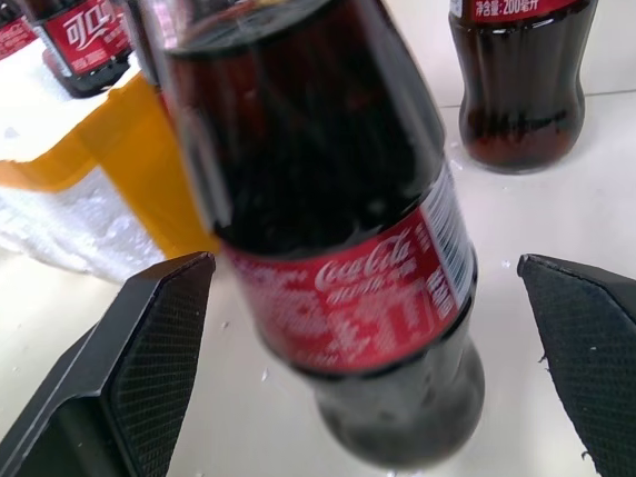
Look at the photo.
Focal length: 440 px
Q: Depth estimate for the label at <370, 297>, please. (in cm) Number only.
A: 8.4
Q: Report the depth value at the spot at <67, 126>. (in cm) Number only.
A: 16.3
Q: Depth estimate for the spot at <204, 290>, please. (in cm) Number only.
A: 9.1
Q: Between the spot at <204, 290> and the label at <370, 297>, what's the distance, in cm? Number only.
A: 3.5
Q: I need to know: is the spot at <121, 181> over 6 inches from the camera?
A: Yes
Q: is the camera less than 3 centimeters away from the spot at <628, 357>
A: No
